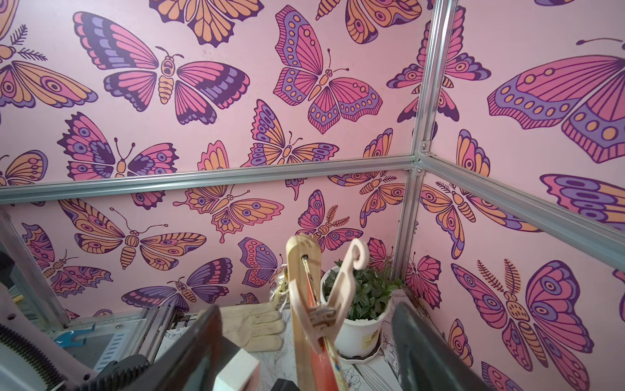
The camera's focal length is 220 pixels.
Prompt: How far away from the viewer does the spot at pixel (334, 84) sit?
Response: 51.2 centimeters.

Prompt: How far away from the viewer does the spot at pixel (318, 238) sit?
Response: 66.2 centimeters.

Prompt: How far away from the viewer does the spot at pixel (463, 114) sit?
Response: 46.9 centimeters.

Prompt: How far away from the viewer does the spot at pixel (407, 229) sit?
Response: 67.6 centimeters.

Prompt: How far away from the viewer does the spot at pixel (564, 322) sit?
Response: 33.1 centimeters.

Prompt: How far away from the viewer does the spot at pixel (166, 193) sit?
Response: 54.0 centimeters.

